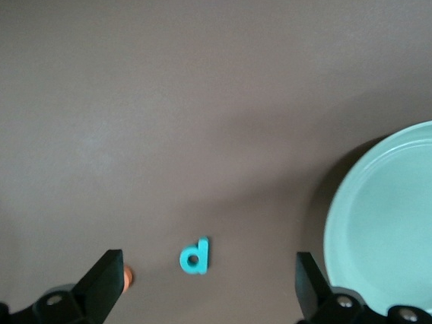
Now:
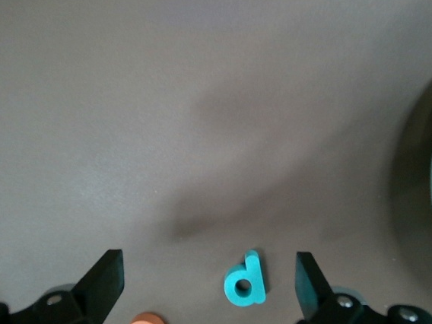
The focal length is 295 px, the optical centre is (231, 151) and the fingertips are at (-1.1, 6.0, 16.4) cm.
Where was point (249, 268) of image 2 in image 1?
[200, 248]
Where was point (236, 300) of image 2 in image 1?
[186, 267]
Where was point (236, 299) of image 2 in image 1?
[186, 267]
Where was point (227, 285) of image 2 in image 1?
[182, 256]
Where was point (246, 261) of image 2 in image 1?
[199, 243]
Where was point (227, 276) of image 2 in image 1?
[183, 250]
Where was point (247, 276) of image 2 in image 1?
[197, 253]
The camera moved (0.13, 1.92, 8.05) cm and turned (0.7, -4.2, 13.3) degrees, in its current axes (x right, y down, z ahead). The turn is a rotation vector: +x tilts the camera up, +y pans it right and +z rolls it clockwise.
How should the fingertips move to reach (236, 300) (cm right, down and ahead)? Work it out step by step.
Match in image 1: (186, 267)
Lens distortion: small
Corrected for the turn = (186, 267) rotated by (-0.7, 4.2, -13.3) degrees = (236, 275)
Disparity in y = 275 - 300 = -25 px
Pixels from centre = 275 - 151 = 124 px
Depth = (focal length × move down - pixels from centre × move ahead) / disparity = (295 × 1.92 - 124 × 8.05) / (-25) = (566.4 - 998.2) / (-25) = -431.8 / (-25) = 17.3 cm
Right of the camera = (x - centre x) × depth / focal length = (236 - 231) × 17.3 / 295 = 0.3 cm
Down from the camera = (y - centre y) × depth / focal length = (300 - 151) × 17.3 / 295 = 8.7 cm
Offset = (right, down, depth) - fingertips = (0.3, 8.7, 17.3) - (-1.1, 6.0, 16.4) = (1.4, 2.7, 0.9) cm
If I closed now, would that point be between the fingertips? no
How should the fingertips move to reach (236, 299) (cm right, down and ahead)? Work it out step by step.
Match in image 1: (186, 267)
Lens distortion: small
Corrected for the turn = (186, 267) rotated by (-0.7, 4.2, -13.3) degrees = (236, 275)
Disparity in y = 275 - 299 = -24 px
Pixels from centre = 275 - 151 = 124 px
Depth = (focal length × move down - pixels from centre × move ahead) / disparity = (295 × 1.92 - 124 × 8.05) / (-24) = (566.4 - 998.2) / (-24) = -431.8 / (-24) = 18.0 cm
Right of the camera = (x - centre x) × depth / focal length = (236 - 231) × 18.0 / 295 = 0.3 cm
Down from the camera = (y - centre y) × depth / focal length = (299 - 151) × 18.0 / 295 = 9.0 cm
Offset = (right, down, depth) - fingertips = (0.3, 9.0, 18.0) - (-1.1, 6.0, 16.4) = (1.4, 3.0, 1.6) cm
If I closed now, would that point be between the fingertips? no
